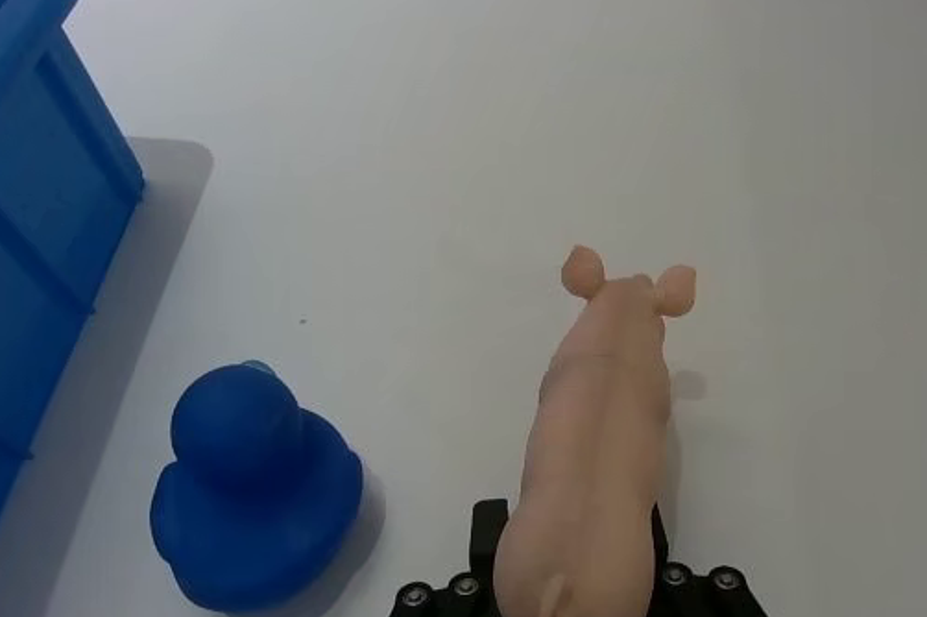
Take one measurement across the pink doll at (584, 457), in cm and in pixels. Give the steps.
True span ≈ 3.0 cm
Edge pixels: (527, 446), (664, 473)
Span in pixels = sqrt((664 - 527)^2 + (473 - 446)^2) = 140 px
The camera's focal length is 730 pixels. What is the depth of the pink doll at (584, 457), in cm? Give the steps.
Depth = focal length * true span / span in pixels = 730 * 3.0 / 140 = 15.6 cm
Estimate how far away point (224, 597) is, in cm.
15.1
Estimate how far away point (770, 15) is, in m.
0.31
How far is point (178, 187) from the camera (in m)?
0.25
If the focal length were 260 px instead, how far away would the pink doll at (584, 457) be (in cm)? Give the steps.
Depth = focal length * true span / span in pixels = 260 * 3.0 / 140 = 5.6 cm
